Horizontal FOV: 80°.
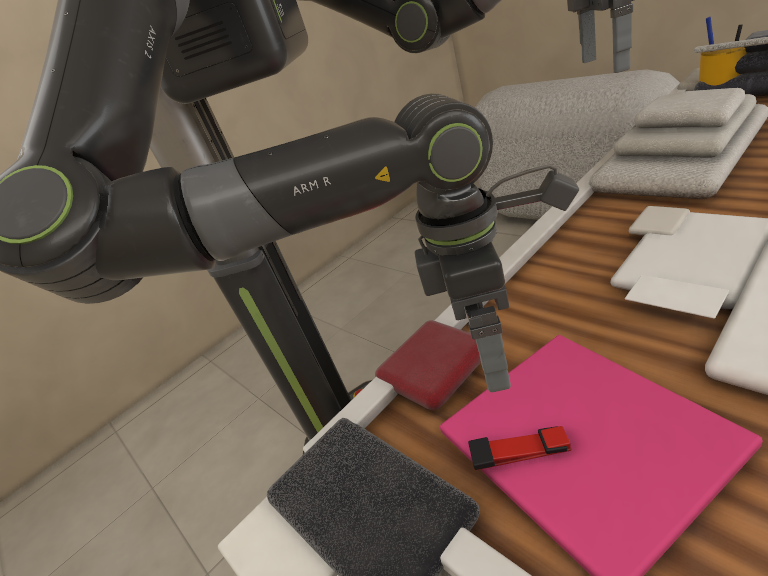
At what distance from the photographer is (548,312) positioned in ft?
2.608

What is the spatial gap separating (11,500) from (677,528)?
242.0 centimetres

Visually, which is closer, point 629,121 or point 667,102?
point 667,102

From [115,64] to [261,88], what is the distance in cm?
214.8

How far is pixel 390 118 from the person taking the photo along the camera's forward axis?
2.925 meters

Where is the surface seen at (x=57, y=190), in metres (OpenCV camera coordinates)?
(-0.218, -0.065, 0.304)

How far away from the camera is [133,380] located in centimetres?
216.4

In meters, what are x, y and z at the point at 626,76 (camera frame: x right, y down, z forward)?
(0.988, -0.861, 1.850)

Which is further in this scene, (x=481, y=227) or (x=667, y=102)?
(x=667, y=102)

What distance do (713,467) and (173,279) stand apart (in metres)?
2.201

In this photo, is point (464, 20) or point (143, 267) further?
point (464, 20)

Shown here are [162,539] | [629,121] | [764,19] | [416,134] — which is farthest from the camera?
[764,19]

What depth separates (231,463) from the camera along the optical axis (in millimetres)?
1700

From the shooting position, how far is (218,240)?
0.324 m

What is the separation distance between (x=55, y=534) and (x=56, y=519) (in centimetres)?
7.5

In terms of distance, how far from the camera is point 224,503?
5.116 ft

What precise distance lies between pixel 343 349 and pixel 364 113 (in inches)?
59.88

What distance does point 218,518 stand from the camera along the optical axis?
4.975 ft

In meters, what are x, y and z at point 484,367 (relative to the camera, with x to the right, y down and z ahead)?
(0.089, 0.070, 0.400)

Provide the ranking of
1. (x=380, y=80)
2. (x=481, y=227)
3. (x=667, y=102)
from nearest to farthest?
(x=481, y=227), (x=667, y=102), (x=380, y=80)

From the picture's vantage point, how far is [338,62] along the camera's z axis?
8.444 feet

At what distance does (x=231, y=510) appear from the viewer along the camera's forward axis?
60.13 inches

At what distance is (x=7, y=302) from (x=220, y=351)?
0.895 meters
